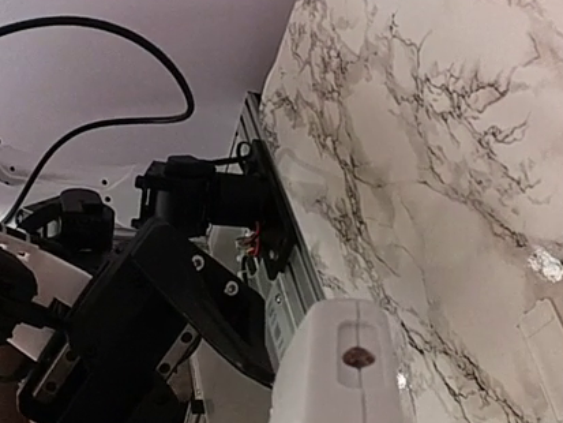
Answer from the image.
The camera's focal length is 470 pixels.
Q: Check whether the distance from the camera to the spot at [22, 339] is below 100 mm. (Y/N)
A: N
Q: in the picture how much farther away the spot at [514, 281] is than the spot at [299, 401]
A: approximately 147 mm
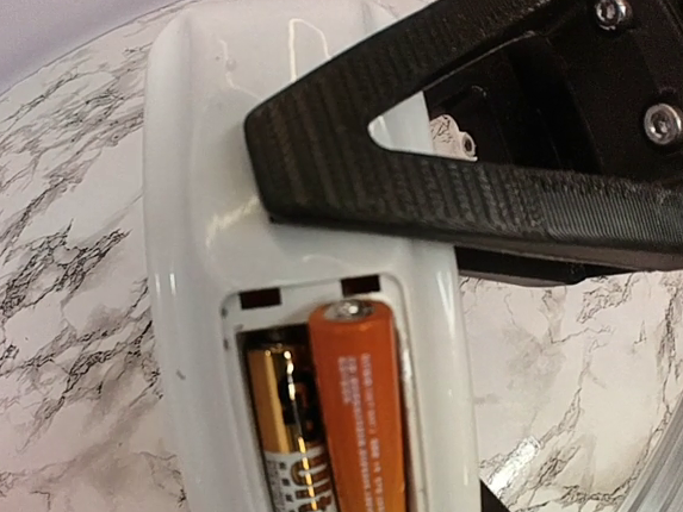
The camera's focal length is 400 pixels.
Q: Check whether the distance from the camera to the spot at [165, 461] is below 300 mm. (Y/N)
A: Y
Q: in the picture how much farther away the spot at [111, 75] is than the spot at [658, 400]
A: approximately 125 mm
